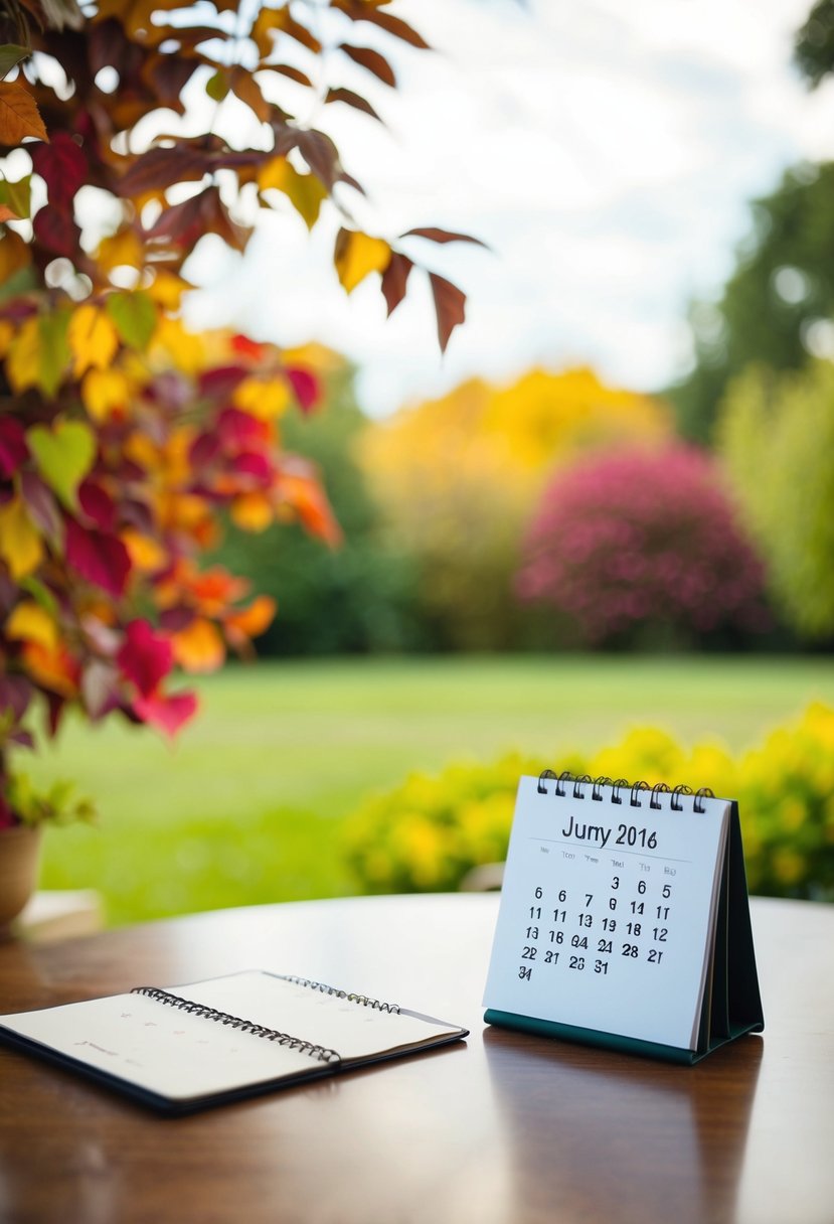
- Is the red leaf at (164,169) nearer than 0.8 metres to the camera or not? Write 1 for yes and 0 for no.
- 0
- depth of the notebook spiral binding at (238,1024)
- I'd say 1.174 metres.
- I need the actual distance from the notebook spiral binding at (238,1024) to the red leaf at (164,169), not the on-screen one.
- Estimated: 0.565 metres.
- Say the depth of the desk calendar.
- Approximately 1.180 metres.
